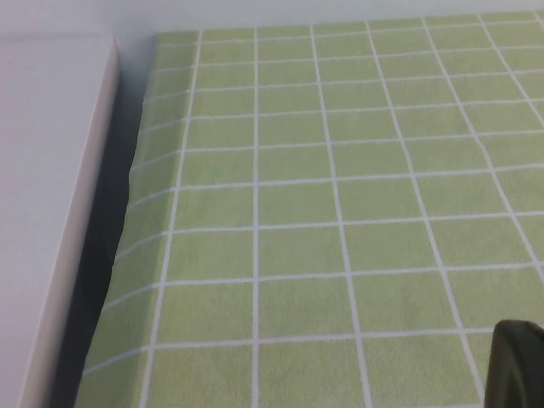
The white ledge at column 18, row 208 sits 16.3 inches from the camera.
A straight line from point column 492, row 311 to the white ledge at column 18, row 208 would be 11.5 inches long.
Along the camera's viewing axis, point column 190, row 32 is 23.5 inches out.
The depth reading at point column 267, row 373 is 11.8 inches.
